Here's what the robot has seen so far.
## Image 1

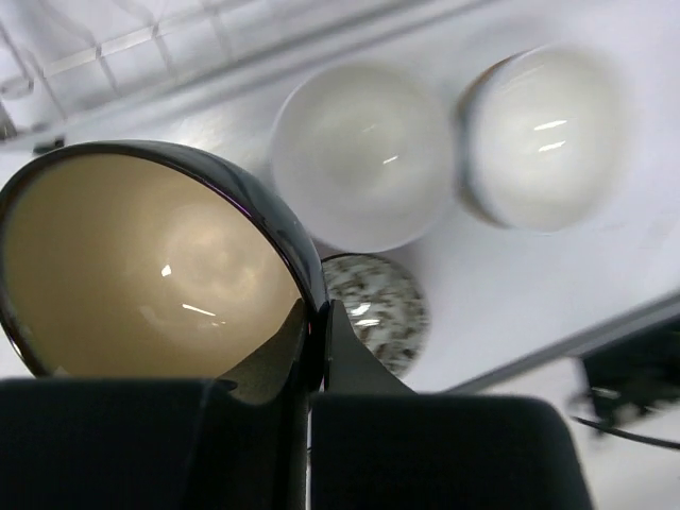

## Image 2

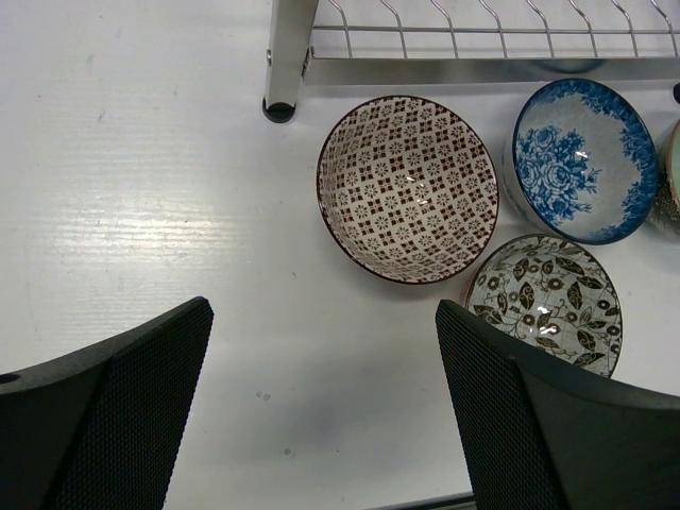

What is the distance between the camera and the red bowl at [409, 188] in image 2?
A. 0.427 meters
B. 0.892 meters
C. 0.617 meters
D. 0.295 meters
D
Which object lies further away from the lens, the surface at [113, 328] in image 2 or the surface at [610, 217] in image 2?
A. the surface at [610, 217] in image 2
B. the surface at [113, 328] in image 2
A
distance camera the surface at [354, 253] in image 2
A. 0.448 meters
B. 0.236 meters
B
